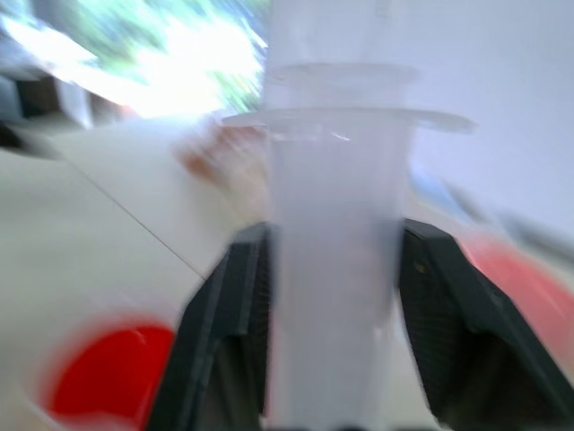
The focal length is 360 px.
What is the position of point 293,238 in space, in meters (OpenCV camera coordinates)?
(0.003, 0.006, 0.090)

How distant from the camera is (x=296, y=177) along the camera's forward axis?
87 millimetres

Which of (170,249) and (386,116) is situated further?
(170,249)

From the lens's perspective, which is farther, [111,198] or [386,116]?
[111,198]

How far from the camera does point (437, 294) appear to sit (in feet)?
0.222

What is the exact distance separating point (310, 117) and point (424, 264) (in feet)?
0.136

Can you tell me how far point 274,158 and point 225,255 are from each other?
27mm

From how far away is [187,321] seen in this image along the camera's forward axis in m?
0.065

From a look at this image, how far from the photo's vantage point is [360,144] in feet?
0.271

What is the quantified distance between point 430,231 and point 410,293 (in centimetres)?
1.6

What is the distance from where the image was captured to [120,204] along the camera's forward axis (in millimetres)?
512

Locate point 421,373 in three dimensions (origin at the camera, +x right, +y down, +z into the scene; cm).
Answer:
(3.0, 3.5, 7.7)

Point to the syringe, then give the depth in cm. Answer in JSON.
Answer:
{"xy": [334, 260], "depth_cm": 8.7}

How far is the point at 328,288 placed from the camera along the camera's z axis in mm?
89

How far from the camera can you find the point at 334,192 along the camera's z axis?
8.5cm

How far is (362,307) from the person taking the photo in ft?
0.298

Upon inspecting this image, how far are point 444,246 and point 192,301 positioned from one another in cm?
5.4
